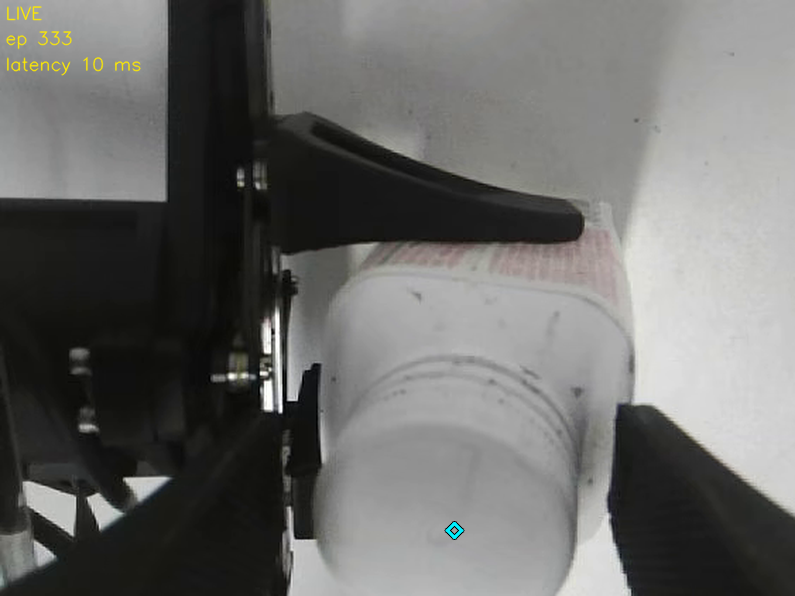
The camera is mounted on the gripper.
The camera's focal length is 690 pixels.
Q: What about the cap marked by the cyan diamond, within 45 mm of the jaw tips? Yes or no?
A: Yes
